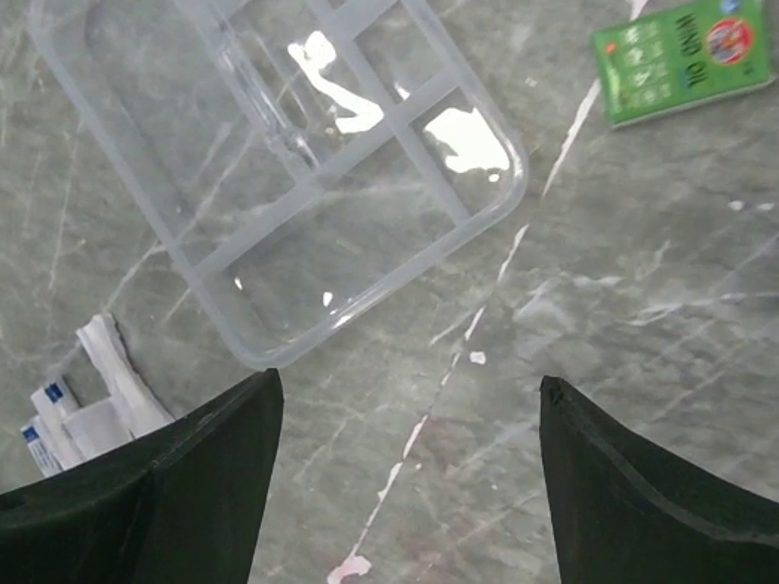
Q1. Set the gripper width for the green packet: how wide is it? Roughly is fine.
A1. About 34 millimeters

Q2. Checking: how far is the green packet from my camera right now? Roughly is fine.
A2. About 230 millimeters

